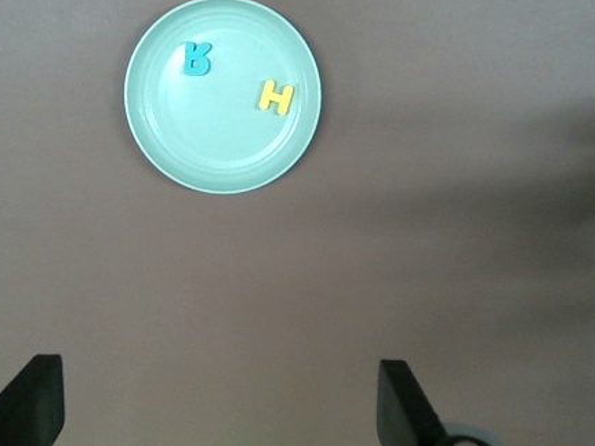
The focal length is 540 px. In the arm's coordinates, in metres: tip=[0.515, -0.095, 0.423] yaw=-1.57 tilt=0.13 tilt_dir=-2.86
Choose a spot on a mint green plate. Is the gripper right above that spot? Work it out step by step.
Mint green plate: pixel (222, 156)
Spot straight below the gripper: (231, 160)
Gap right in the image: about -0.010 m
Gap up in the image: about 0.004 m
Image right, in the arm's axes = (cos(yaw), sin(yaw)) = (cos(-1.57), sin(-1.57)) = (0.001, -1.000)
Image up, in the arm's axes = (-sin(yaw), cos(yaw)) = (1.000, 0.001)
Move = gap right * image right + gap up * image up = -0.010 * (0.001, -1.000) + 0.004 * (1.000, 0.001) = (0.004, 0.010) m
Target = tip + move = (0.515, -0.095) + (0.004, 0.010) = (0.519, -0.085) m
Length of the move = sqrt(0.004^2 + 0.010^2) = 0.011 m
Lined up (within 0.02 m)? 0.011 < 0.02, so yes
